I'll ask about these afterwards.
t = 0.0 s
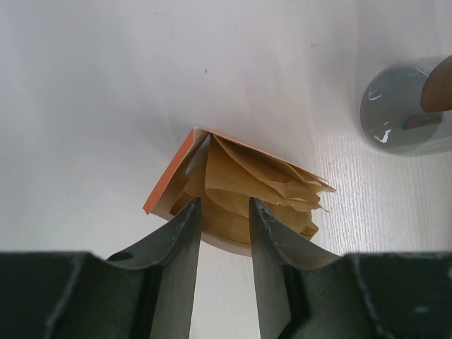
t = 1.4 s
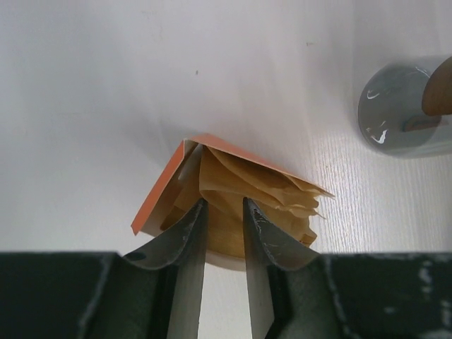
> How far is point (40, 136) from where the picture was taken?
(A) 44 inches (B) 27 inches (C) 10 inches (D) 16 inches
C
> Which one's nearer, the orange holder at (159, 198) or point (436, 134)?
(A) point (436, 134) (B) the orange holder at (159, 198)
B
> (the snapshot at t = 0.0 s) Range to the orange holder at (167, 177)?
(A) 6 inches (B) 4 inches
A
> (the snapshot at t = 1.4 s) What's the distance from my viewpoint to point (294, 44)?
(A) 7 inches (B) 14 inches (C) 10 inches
C
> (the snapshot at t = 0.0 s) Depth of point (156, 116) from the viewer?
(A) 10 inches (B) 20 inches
A
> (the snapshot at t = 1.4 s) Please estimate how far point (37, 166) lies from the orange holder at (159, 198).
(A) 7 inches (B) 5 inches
A
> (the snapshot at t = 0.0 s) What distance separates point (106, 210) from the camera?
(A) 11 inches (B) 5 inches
A
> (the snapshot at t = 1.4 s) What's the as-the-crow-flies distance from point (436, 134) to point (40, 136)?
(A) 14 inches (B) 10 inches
A
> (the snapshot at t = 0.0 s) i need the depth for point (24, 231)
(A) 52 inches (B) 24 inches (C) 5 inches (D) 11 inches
D
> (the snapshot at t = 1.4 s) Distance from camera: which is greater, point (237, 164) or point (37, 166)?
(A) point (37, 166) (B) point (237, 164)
A
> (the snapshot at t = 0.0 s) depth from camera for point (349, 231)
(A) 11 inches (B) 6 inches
A
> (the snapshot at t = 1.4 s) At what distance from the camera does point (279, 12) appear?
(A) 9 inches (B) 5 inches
A
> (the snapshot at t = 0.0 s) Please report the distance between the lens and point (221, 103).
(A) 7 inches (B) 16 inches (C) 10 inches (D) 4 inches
C
